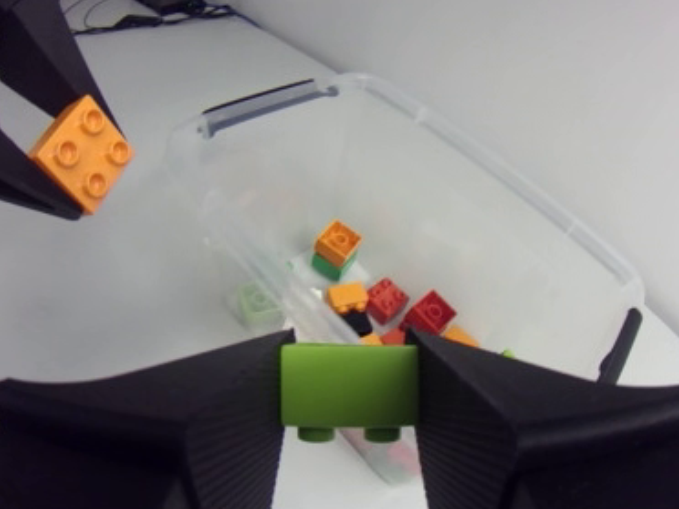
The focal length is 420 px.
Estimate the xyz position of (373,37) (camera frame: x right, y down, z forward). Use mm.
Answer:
(52, -350, 604)

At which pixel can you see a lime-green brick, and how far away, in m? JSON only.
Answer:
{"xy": [349, 385], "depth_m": 0.085}

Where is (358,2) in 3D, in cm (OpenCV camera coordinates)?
(2.8, -40.8, 58.6)

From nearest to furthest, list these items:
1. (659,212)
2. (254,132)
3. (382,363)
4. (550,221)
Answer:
(382,363)
(550,221)
(254,132)
(659,212)

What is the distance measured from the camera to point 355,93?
1.063 ft

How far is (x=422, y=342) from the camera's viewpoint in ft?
0.28

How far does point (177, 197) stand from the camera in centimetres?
43.9

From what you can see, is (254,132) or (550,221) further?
(254,132)

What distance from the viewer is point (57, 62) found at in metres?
0.11

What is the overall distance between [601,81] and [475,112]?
0.638 feet

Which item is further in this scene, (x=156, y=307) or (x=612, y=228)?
(x=612, y=228)

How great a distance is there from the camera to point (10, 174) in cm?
10.2

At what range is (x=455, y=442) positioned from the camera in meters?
0.06

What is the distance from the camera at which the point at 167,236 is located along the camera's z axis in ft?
1.32

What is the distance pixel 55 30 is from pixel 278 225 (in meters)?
0.27

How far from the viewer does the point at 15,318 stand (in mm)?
308

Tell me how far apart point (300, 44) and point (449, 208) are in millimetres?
584

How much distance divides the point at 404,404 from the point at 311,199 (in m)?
0.31
